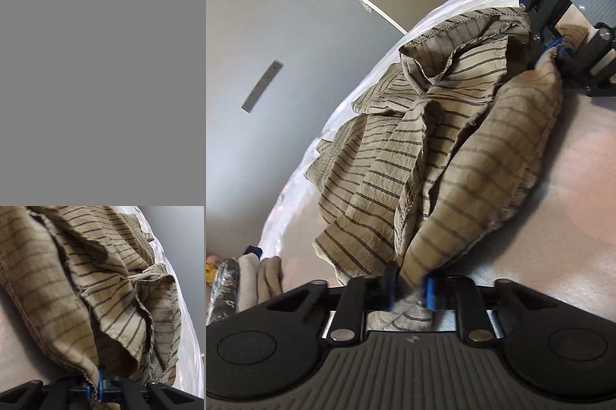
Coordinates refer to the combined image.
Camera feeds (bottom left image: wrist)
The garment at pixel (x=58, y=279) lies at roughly 10 cm from the camera.
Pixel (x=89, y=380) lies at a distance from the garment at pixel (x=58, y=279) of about 6 cm.
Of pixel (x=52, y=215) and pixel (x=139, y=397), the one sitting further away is pixel (x=52, y=215).
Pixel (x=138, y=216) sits 73 cm from the camera.
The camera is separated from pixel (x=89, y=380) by 9 cm.
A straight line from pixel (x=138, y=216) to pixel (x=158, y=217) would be 98 cm long.
